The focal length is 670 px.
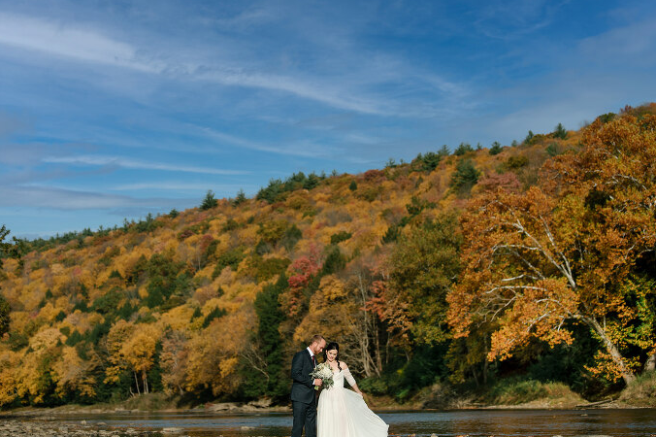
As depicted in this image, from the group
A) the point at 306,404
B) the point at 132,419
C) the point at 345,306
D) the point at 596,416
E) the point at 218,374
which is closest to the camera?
the point at 306,404

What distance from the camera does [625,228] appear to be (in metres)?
28.4

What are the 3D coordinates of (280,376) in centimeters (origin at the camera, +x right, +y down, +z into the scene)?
(-462, 1548, 6521)

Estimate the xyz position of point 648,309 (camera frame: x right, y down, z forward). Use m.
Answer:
(13.91, 3.94, 29.13)

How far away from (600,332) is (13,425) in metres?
25.8

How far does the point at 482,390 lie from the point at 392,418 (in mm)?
10686

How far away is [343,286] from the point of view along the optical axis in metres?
60.7

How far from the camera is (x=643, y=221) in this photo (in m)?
27.2

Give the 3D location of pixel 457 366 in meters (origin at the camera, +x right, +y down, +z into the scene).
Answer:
(8.88, 10.15, 45.76)

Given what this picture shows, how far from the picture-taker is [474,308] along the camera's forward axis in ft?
115

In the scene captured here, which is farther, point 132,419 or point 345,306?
point 345,306

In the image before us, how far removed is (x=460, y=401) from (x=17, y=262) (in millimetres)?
27654

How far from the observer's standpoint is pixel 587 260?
98.6 ft

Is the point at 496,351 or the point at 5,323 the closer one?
the point at 496,351

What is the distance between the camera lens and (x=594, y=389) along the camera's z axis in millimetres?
31411

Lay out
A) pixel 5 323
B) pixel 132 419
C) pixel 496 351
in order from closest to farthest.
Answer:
pixel 496 351
pixel 5 323
pixel 132 419

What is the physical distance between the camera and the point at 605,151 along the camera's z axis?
100ft

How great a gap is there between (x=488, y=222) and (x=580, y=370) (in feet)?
27.9

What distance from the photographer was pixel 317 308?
62101 mm

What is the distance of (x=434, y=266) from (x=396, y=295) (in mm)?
6388

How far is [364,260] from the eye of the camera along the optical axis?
63892 mm

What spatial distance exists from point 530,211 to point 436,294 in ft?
59.6

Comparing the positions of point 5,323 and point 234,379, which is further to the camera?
point 234,379
